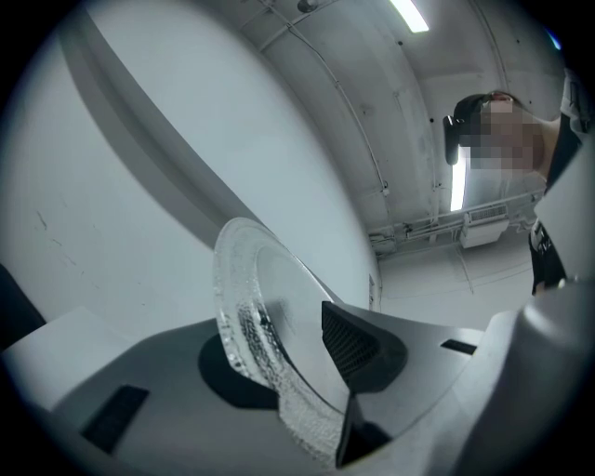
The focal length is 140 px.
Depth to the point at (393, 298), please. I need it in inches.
It's roughly 93.2 in from the lens.
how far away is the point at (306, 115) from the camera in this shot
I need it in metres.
It's roughly 1.316 m from the lens.
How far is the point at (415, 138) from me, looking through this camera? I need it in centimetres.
Maybe 134.3 cm.
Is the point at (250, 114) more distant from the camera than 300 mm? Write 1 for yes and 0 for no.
1
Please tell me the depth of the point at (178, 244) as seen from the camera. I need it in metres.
0.427 m or so.
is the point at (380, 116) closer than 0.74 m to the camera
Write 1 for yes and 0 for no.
0
